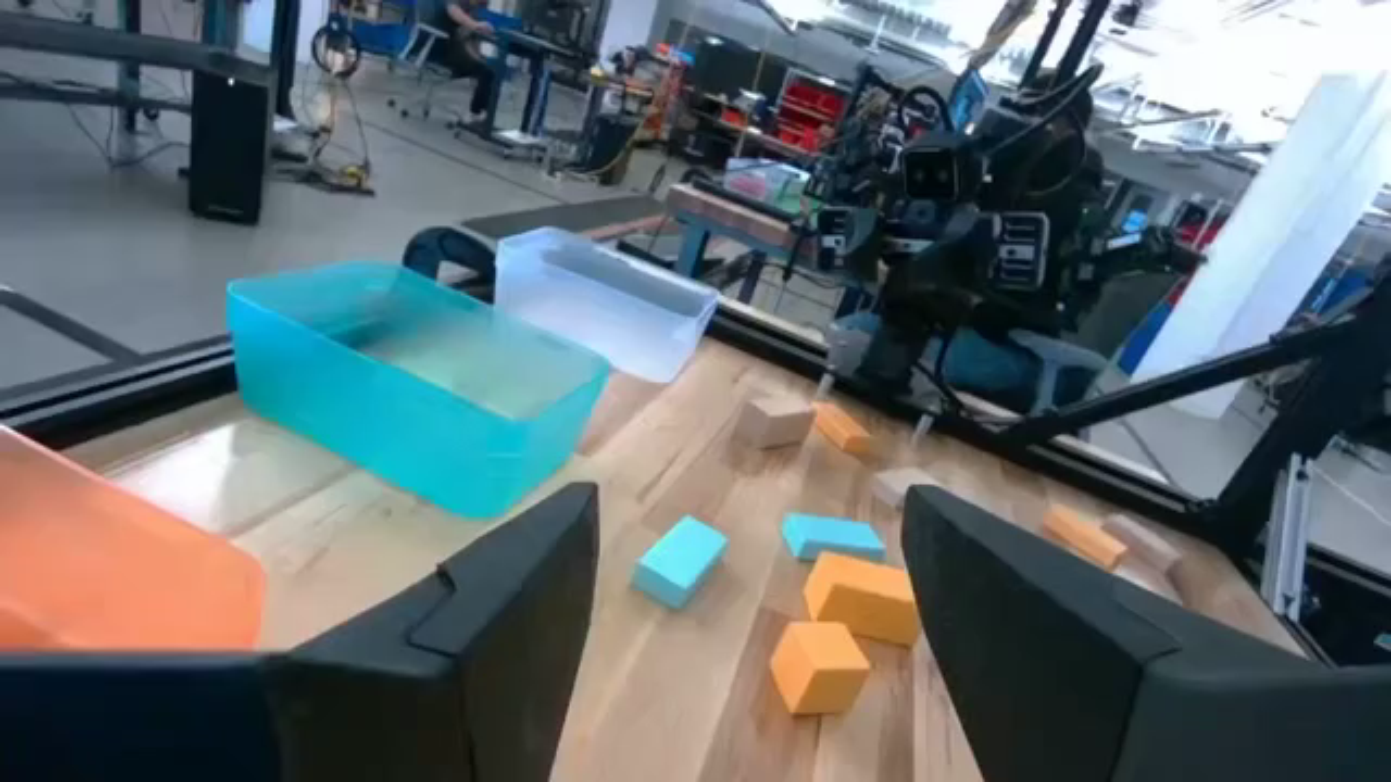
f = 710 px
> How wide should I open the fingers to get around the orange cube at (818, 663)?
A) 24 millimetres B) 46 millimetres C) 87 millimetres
B
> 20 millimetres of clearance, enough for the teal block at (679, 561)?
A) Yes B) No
B
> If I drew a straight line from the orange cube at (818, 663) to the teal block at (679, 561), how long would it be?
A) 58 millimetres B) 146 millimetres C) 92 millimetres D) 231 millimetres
C
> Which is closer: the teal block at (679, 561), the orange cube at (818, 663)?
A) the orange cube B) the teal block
A
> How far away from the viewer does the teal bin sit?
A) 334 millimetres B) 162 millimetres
A
